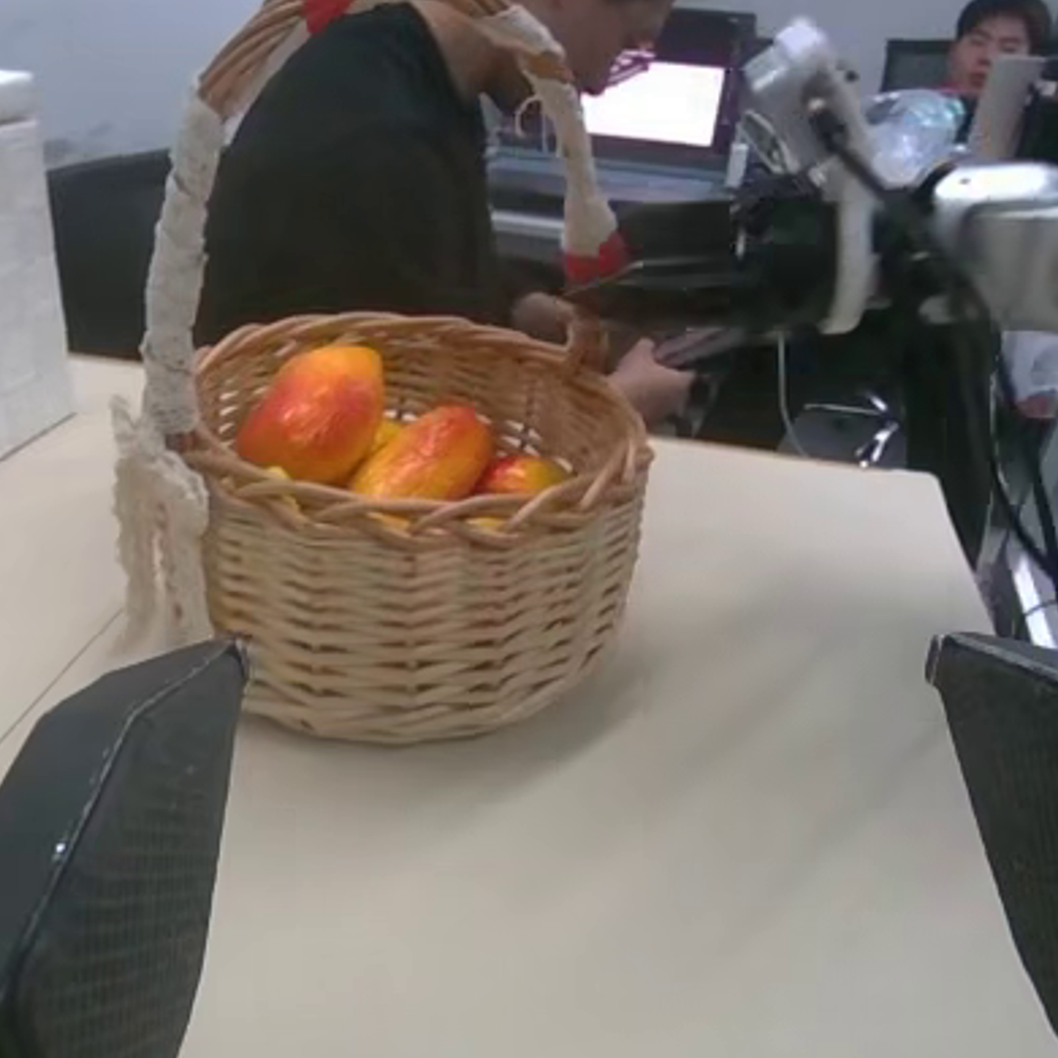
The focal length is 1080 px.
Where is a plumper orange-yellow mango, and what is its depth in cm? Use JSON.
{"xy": [316, 421], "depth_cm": 42.7}
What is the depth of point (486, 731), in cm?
39.1
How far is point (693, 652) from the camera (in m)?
0.46
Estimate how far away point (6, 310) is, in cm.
55.1
